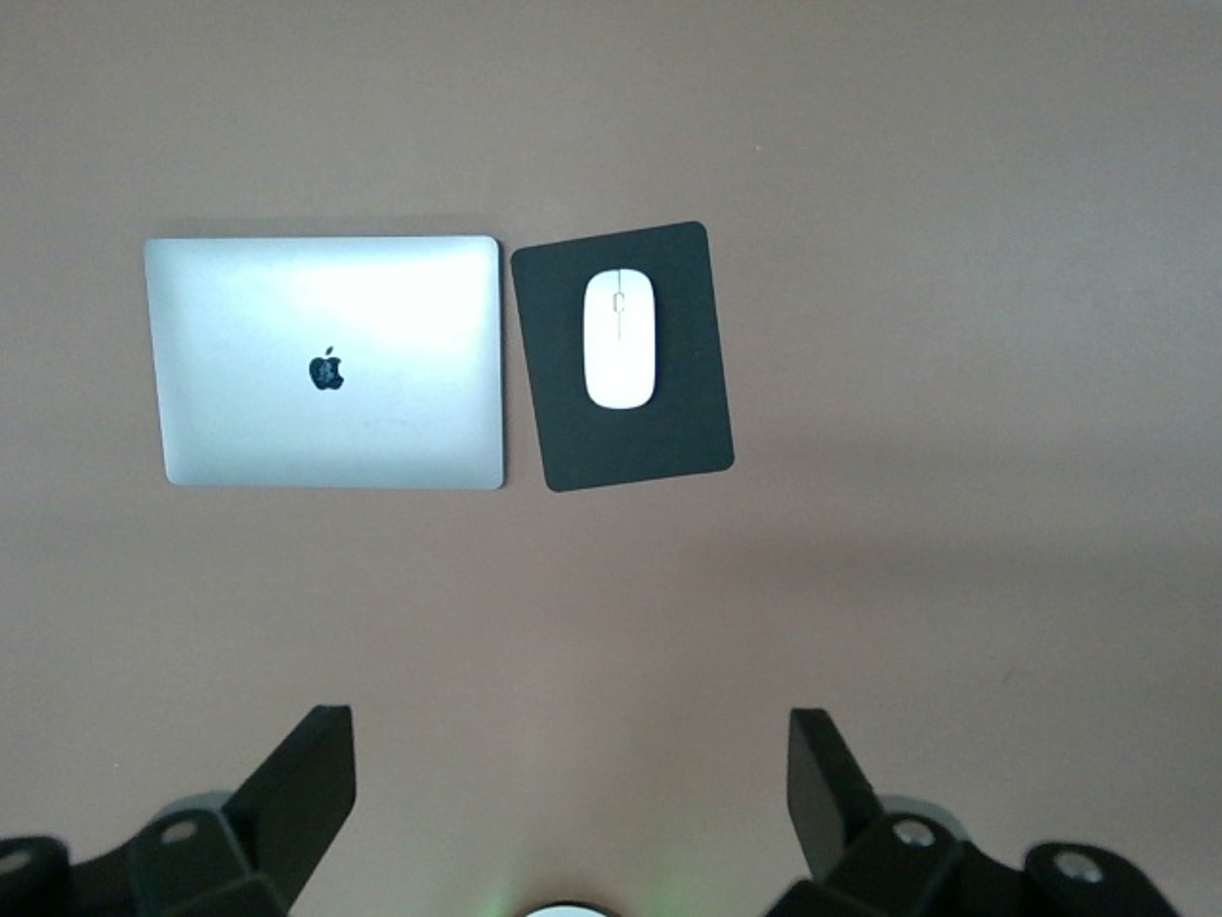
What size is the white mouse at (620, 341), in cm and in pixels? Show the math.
True size ≈ 11.3 cm
Edge pixels: (620, 270), (620, 407)
Size in pixels = 407 - 270 = 137 px
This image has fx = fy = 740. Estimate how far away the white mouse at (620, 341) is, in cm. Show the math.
Distance = focal length × true size / size in pixels = 740 × 11.3 / 137 = 61.0 cm
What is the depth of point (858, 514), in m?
0.640
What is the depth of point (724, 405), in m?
0.629
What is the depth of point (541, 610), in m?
0.667
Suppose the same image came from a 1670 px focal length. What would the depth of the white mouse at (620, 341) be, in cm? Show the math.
Distance = focal length × true size / size in pixels = 1670 × 11.3 / 137 = 137.7 cm
